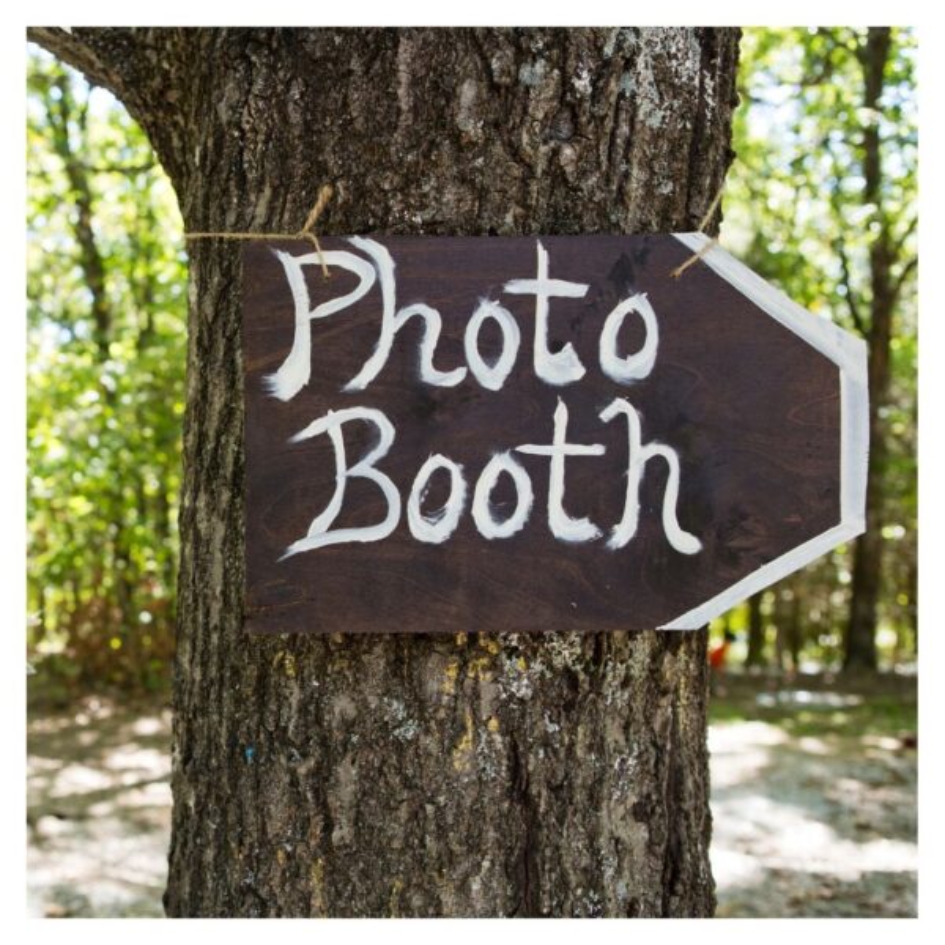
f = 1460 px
Along its longest axis, how long is the wooden sign near (536, 437) (meters)? Round it. Return JSON.
=> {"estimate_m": 0.46}
